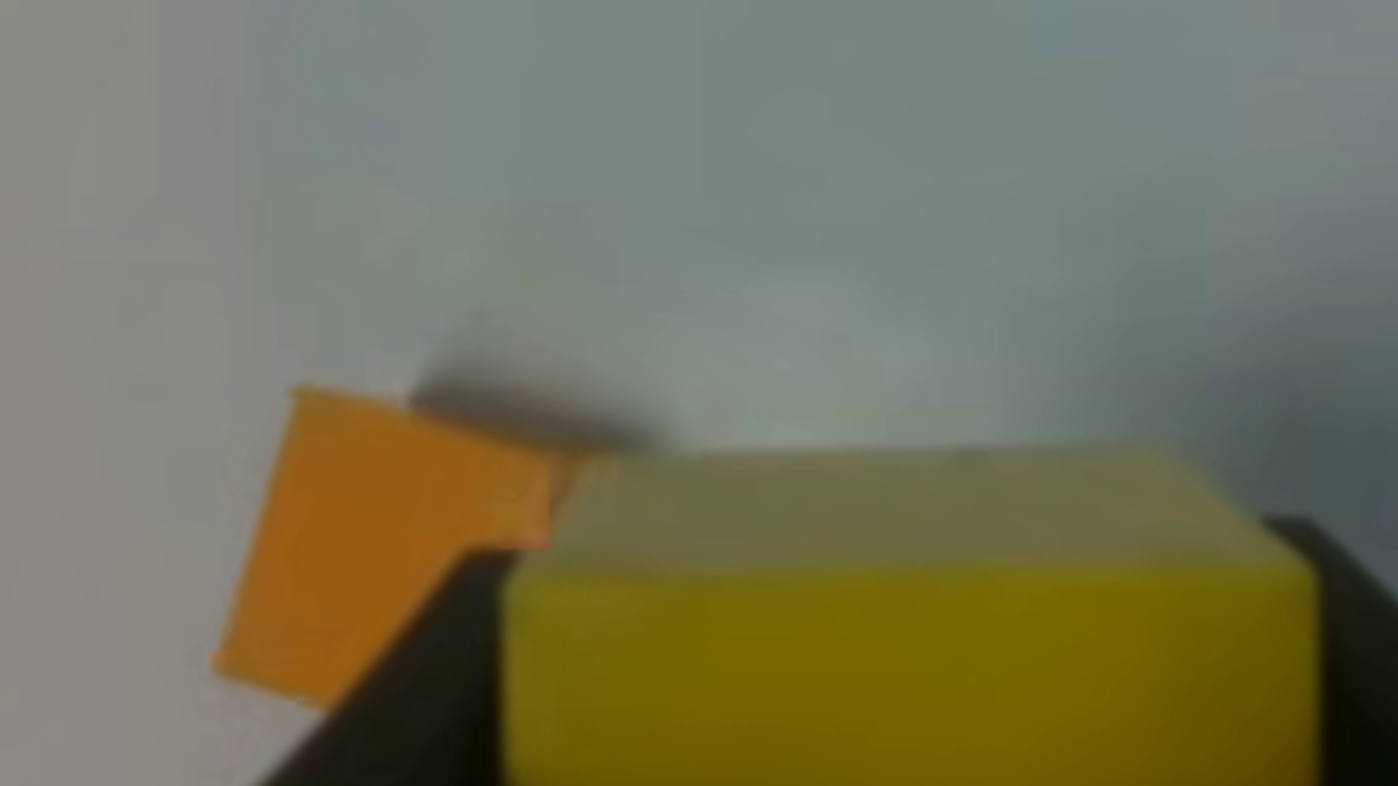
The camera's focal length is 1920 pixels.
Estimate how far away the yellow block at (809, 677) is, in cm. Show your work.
Physical span ≈ 3.9 cm
Edges: (506, 677), (1314, 677)
Span in the image = 1314 - 506 = 808 px
Distance from the camera = focal length · physical span / span in the image = 1920 · 3.9 / 808 = 9.3 cm
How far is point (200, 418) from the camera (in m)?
0.311
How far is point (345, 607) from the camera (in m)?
0.264
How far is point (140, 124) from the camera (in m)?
0.323
